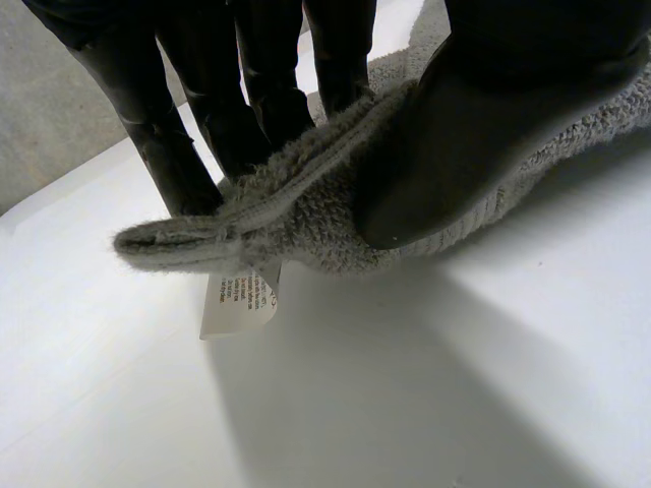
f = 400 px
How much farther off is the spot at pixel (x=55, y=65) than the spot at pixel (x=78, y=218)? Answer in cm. 10.0 centimetres
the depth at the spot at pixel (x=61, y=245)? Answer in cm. 40.9 centimetres
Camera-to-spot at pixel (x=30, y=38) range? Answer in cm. 52.7 centimetres
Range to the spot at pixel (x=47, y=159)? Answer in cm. 58.8 centimetres
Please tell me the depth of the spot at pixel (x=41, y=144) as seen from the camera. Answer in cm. 57.7 centimetres
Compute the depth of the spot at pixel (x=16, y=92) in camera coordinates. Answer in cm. 54.2 centimetres
